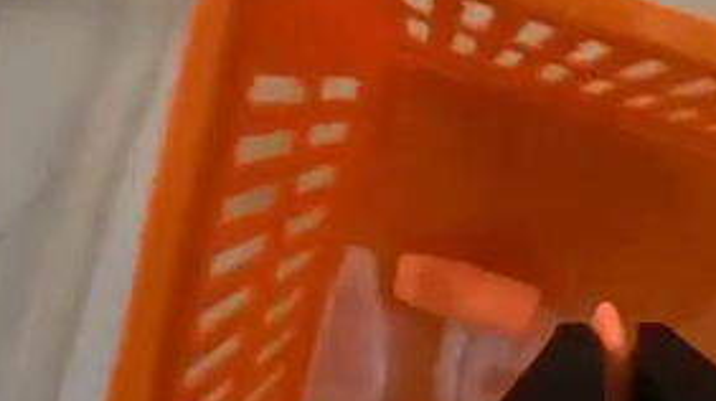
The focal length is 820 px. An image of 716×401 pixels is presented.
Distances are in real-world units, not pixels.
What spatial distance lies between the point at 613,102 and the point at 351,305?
0.195 ft

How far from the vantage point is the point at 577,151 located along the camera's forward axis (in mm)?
144

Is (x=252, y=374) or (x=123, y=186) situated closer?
(x=252, y=374)

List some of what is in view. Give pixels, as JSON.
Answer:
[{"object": "tiny orange-pink eraser", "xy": [608, 326]}]

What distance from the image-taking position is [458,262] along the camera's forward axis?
147mm

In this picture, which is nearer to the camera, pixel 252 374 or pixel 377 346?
pixel 252 374

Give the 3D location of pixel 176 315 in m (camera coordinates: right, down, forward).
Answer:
(-0.019, 0.013, 0.097)

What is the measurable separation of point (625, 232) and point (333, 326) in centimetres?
5.6

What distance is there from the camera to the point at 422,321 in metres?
0.152

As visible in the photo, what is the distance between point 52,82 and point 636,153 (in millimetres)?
102

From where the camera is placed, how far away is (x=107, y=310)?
0.161 m

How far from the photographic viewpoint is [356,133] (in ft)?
0.474

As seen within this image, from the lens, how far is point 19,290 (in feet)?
0.531

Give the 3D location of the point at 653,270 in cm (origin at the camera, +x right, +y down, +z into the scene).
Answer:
(5.5, 1.3, 14.7)

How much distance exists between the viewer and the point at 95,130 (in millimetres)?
155

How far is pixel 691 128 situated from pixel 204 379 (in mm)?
87

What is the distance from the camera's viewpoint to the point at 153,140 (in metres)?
0.155
